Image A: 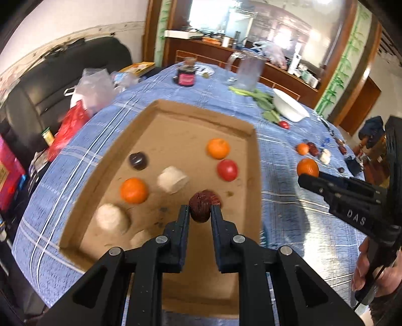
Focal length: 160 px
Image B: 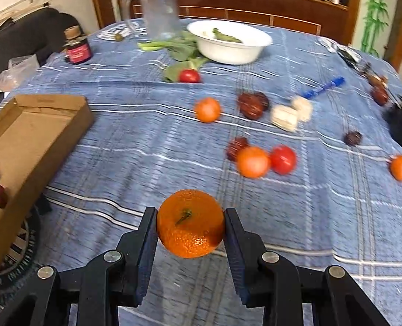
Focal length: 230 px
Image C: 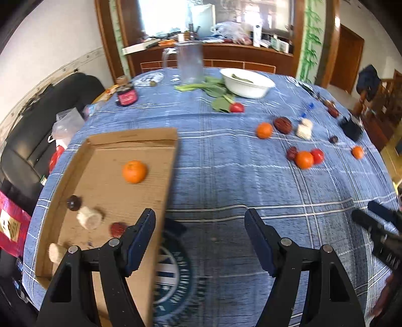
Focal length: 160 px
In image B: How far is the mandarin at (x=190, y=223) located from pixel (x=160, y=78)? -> roughly 30.8 cm
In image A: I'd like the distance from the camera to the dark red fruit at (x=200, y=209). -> roughly 11.7 cm
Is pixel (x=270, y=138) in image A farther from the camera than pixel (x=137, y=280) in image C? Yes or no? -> yes
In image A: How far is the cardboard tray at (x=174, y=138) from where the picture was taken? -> roughly 26.7 cm
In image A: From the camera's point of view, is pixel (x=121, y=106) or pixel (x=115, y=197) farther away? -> pixel (x=121, y=106)
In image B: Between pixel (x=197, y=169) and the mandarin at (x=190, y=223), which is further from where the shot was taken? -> pixel (x=197, y=169)
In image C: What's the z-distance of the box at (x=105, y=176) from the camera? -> roughly 23.5 cm
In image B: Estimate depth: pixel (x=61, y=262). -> roughly 16.7 cm
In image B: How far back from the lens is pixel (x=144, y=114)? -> roughly 29.1 cm
